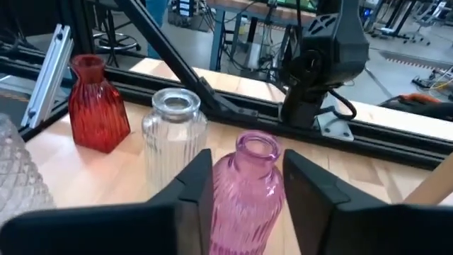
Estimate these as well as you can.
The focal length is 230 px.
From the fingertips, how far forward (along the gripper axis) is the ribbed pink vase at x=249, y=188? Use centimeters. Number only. 1.5
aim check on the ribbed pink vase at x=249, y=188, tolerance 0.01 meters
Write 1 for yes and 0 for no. 0
